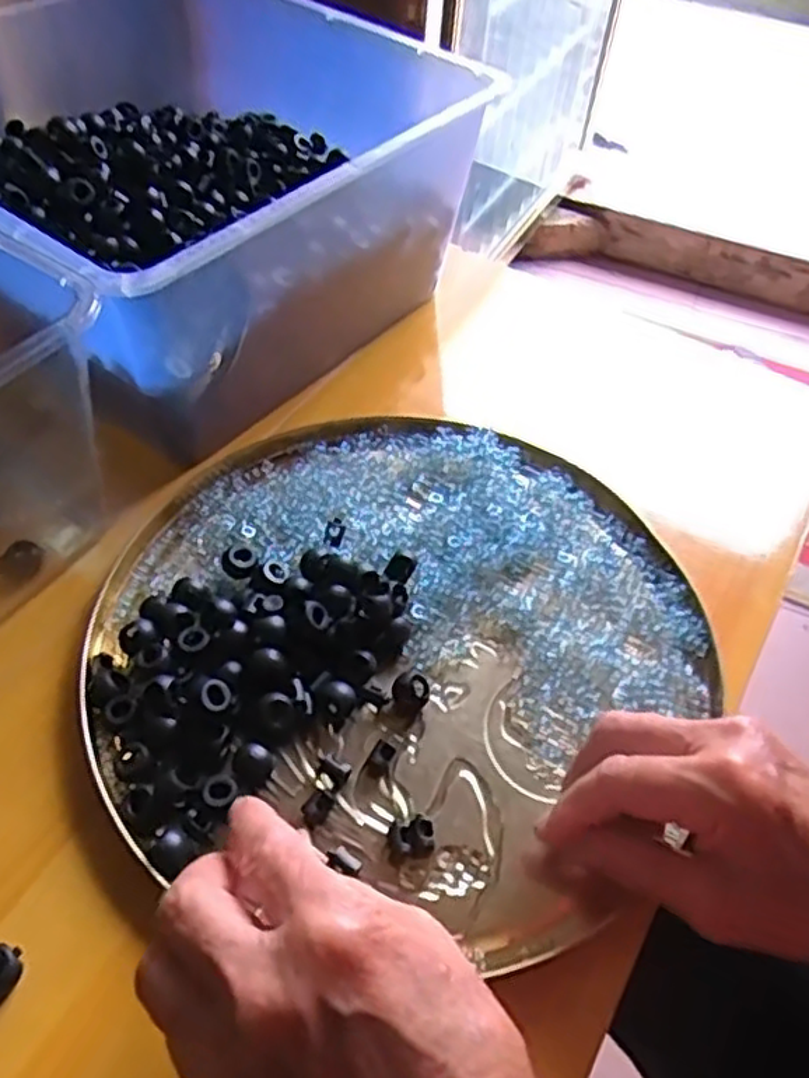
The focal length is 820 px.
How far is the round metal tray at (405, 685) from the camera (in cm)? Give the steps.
Opposite edges: (76, 701), (722, 701)
Real span ≈ 31.8 cm
Span in pixels = 722 - 76 = 646 px
Depth = focal length * real span / span in pixels = 820 * 31.8 / 646 = 40.4 cm
